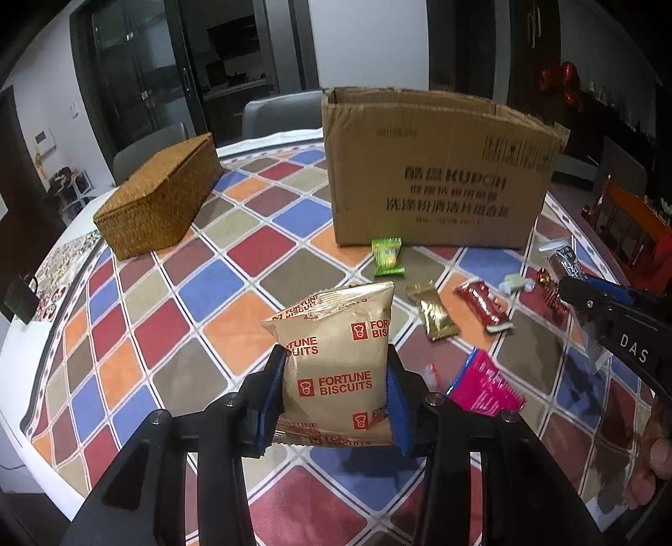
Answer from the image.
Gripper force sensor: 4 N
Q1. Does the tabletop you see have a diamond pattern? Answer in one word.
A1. Yes

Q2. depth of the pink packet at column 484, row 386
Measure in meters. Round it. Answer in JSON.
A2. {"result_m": 0.14}

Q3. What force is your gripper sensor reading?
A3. 4 N

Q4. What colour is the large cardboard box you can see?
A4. The cardboard box is brown.

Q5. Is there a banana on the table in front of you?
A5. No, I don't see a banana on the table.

